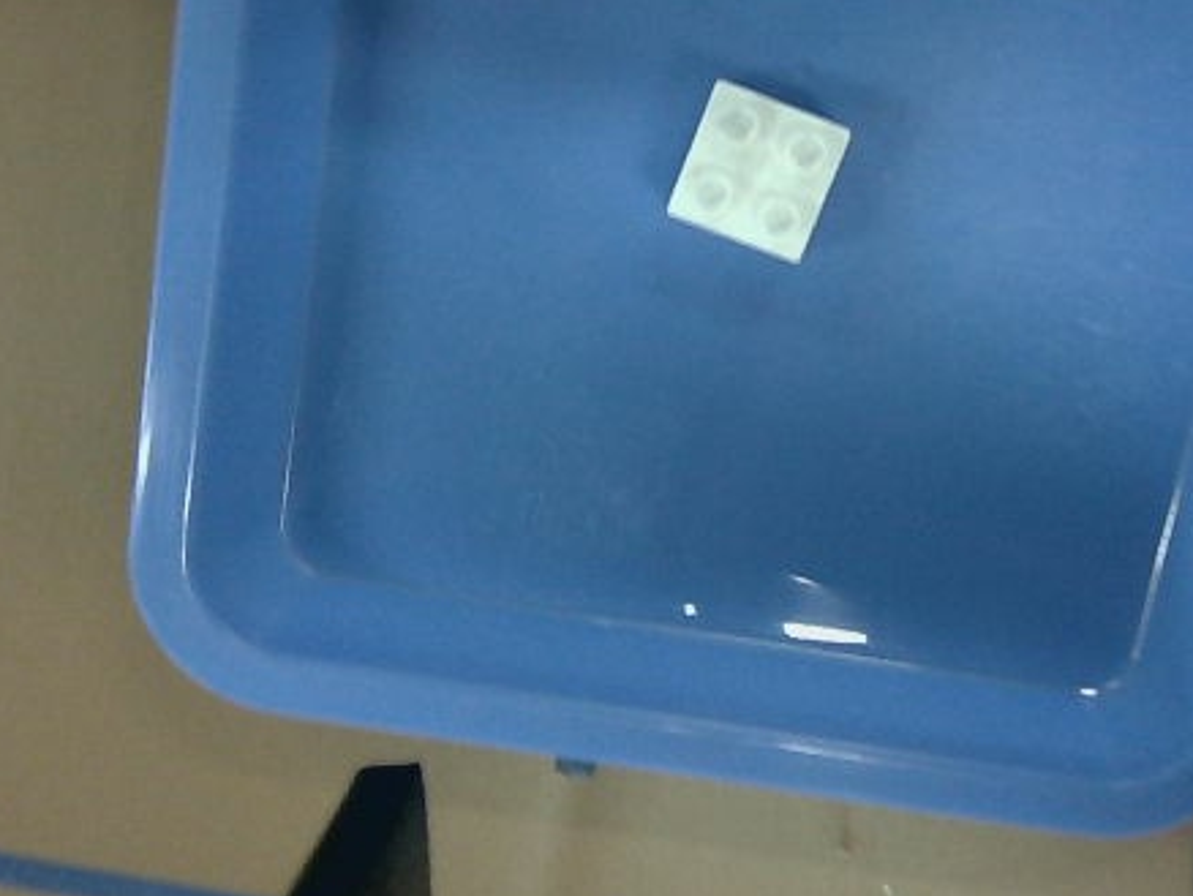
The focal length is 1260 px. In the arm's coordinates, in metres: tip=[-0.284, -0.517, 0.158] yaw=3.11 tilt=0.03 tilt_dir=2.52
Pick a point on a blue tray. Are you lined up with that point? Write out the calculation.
Blue tray: at (941, 516)
Where the gripper would land: (761, 470)
Gap right in the image ≈ 0.045 m
Gap up in the image ≈ -0.014 m
Image right, in the arm's axes = (cos(yaw), sin(yaw)) = (cos(3.11), sin(3.11)) = (-1.000, 0.032)
Image up, in the arm's axes = (-sin(yaw), cos(yaw)) = (-0.032, -1.000)
Move = gap right · image right + gap up · image up = 0.045 · (-1.000, 0.032) + (-0.014) · (-0.032, -1.000) = (-0.045, 0.015) m
Goal = tip + move = (-0.284, -0.517) + (-0.045, 0.015) = (-0.329, -0.502) m
Distance to move = √((-0.045)² + 0.015²) = 0.047 m
Lined up (within 0.02 m)? 0.047 ≥ 0.02, so no
